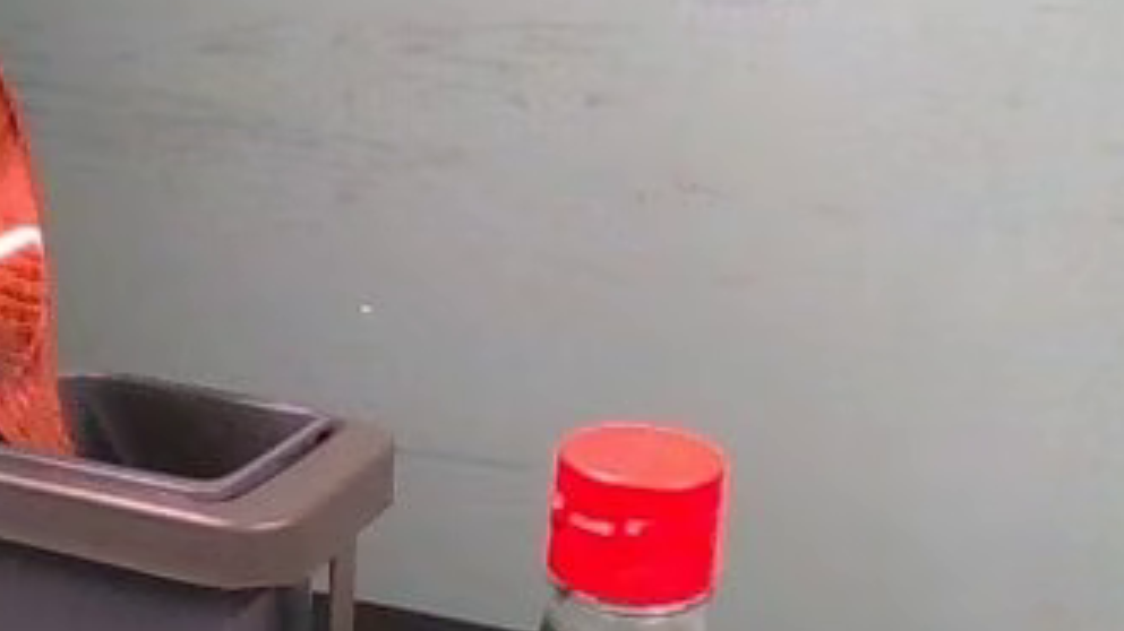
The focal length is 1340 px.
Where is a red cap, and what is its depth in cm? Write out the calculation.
Pixel: (636, 503)
Endpoints: (550, 510), (720, 520)
Size in the image = √((720 - 550)² + (520 - 510)²) = 170 px
True size ≈ 2.7 cm
Depth = focal length · true size / size in the image = 1340 · 2.7 / 170 = 21.3 cm
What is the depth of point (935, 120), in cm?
69.9
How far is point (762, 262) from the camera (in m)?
0.75
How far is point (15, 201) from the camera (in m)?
0.27
